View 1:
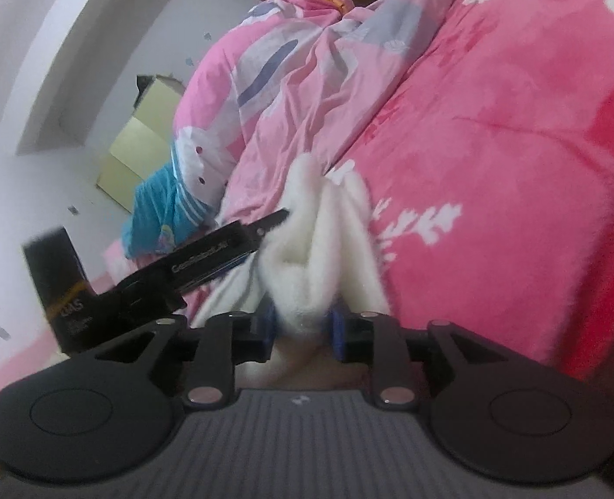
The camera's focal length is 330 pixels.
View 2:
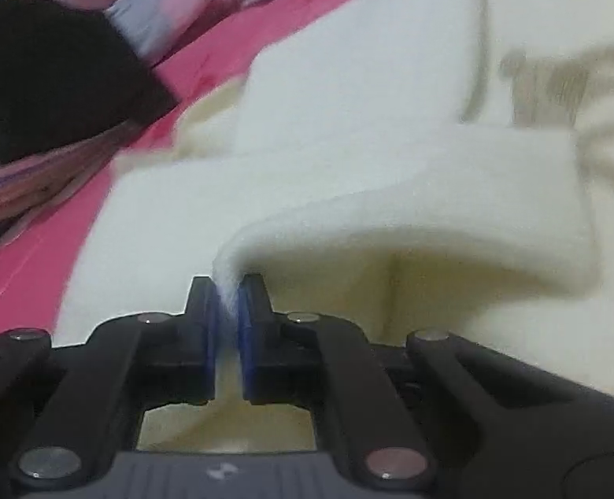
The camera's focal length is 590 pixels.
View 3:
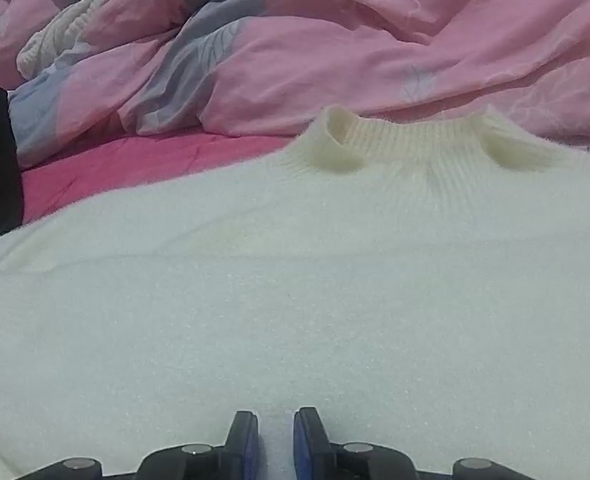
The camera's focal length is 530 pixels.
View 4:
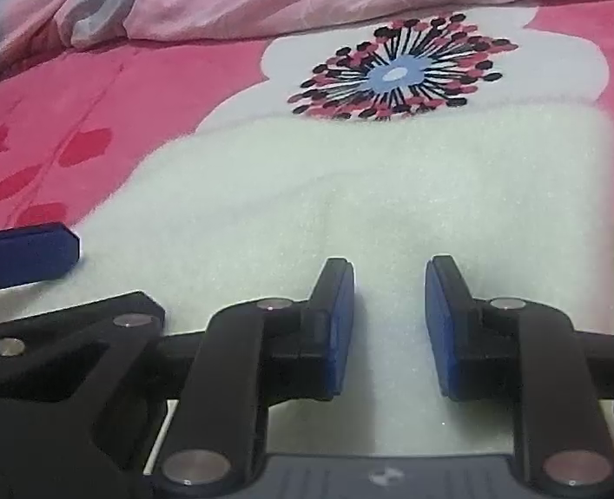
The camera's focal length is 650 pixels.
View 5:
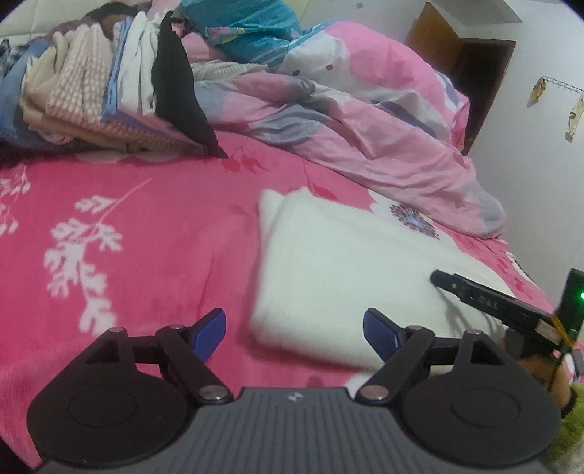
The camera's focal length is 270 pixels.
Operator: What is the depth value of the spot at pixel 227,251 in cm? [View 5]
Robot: 25.3
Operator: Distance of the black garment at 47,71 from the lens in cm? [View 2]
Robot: 61.2
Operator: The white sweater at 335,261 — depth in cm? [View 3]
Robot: 21.8
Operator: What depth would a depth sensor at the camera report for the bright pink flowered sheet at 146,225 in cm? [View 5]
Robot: 23.6
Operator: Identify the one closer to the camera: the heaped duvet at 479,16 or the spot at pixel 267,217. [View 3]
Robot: spot at pixel 267,217
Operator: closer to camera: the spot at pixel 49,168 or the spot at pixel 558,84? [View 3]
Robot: spot at pixel 558,84
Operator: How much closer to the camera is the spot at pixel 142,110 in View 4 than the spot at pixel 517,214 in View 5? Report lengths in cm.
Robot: 92.3
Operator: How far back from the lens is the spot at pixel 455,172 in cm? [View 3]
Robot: 26.7
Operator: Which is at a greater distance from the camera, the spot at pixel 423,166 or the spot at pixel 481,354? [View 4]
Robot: spot at pixel 423,166
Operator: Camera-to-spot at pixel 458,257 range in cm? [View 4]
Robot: 13.9
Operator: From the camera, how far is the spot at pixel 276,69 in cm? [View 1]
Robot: 72.7
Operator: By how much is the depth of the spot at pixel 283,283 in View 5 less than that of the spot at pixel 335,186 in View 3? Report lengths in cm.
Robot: 9.5
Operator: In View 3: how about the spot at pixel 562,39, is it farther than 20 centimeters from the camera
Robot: Yep
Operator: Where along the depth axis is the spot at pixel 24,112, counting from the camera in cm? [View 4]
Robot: 52.6
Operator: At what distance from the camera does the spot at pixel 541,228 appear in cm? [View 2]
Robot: 14.9
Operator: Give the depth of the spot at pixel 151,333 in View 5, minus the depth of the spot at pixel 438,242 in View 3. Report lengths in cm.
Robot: -6.5
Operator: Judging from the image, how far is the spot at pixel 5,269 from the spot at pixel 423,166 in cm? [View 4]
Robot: 12.6
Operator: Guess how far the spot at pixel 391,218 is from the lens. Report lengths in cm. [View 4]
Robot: 15.6
